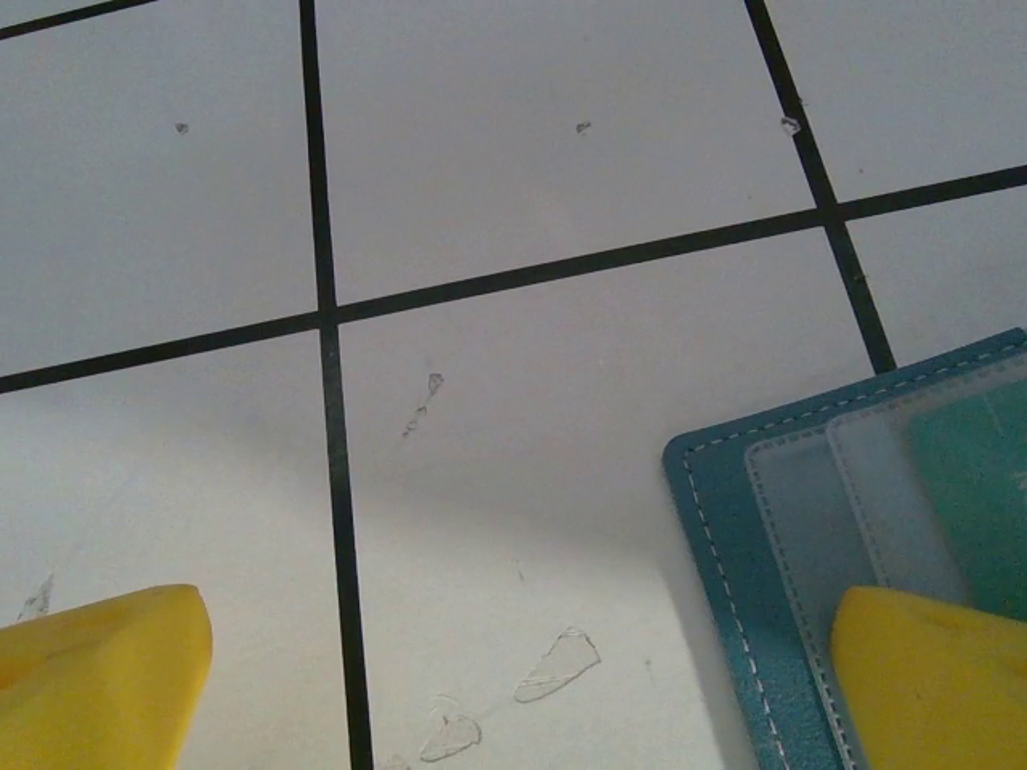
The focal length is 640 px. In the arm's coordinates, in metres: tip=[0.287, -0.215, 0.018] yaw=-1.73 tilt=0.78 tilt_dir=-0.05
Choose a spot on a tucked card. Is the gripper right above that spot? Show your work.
Tucked card: at (979, 483)
Spot straight below the gripper: (528, 616)
Gap right in the picture: about 0.074 m
Gap up in the picture: about 0.021 m
Picture right, in the arm's axes = (cos(yaw), sin(yaw)) = (cos(-1.73), sin(-1.73)) = (-0.159, -0.987)
Picture up, in the arm's axes = (-sin(yaw), cos(yaw)) = (0.987, -0.159)
Move = gap right * picture right + gap up * picture up = 0.074 * (-0.159, -0.987) + 0.021 * (0.987, -0.159) = (0.009, -0.076) m
Goal = tip + move = (0.287, -0.215) + (0.009, -0.076) = (0.296, -0.291) m
Distance to move = sqrt(0.009^2 + (-0.076)^2) = 0.077 m
Lined up (within 0.02 m)? 0.077 >= 0.02, so no
